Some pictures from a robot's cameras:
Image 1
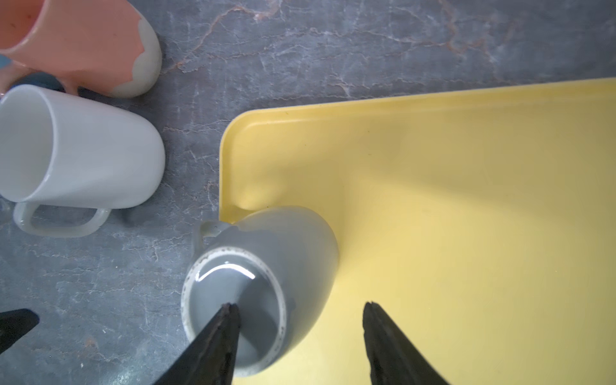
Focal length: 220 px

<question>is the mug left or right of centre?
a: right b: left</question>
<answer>b</answer>
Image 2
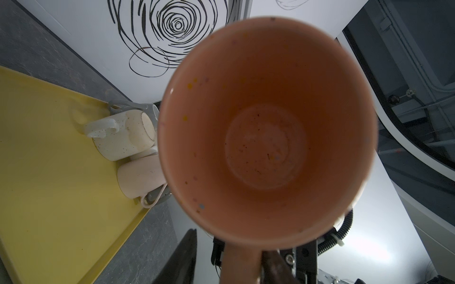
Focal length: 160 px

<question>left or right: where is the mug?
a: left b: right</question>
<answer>a</answer>
